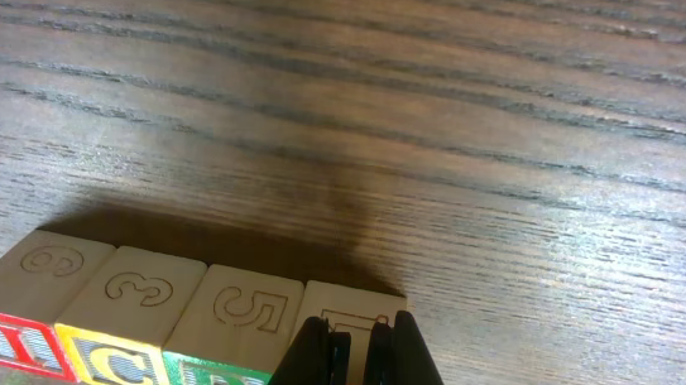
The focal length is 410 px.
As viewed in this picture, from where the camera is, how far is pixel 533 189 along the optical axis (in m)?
0.09

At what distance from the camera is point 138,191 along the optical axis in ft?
0.37

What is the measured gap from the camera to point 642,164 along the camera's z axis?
86 mm

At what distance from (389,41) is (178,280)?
8.6 centimetres

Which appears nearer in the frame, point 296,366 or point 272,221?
point 296,366

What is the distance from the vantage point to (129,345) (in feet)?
0.34

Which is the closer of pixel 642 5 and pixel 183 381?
pixel 642 5

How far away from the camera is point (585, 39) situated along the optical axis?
7.4 cm

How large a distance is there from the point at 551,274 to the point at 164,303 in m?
0.10

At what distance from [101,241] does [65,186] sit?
0.83 inches

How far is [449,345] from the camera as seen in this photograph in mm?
128

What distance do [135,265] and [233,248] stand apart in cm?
2.9

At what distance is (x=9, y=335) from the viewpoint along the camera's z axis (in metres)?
0.11

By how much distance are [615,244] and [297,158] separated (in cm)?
7.8

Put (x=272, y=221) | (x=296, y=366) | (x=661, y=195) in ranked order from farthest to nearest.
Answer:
(x=272, y=221) → (x=661, y=195) → (x=296, y=366)

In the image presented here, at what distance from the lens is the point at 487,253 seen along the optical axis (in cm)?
10.5

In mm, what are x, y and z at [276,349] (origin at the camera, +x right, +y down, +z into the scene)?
(-17, 40, 103)

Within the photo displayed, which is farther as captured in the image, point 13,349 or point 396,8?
point 13,349

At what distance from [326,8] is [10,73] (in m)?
0.08

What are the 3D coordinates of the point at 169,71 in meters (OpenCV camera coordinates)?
(-0.039, -0.027, 0.090)

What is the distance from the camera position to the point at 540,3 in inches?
2.83

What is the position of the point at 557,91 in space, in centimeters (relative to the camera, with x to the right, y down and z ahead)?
(4.1, -2.0, 8.0)

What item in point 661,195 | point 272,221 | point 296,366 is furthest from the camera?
point 272,221
